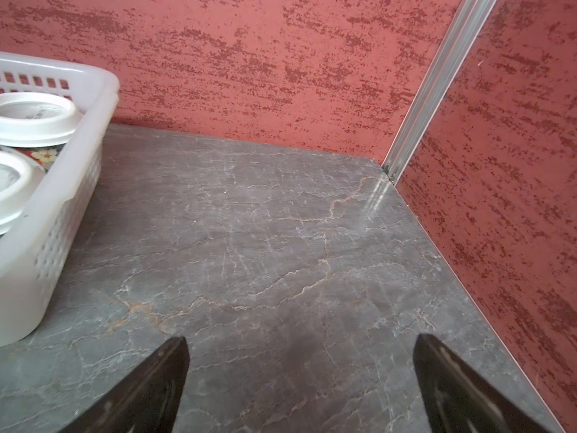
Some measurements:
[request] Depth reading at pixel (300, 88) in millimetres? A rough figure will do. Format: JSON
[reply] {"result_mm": 418}
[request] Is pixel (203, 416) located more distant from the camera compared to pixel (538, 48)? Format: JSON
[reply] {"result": false}
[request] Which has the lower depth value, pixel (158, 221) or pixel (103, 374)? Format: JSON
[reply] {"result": "pixel (103, 374)"}
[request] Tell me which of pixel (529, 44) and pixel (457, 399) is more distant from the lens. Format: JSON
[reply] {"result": "pixel (529, 44)"}
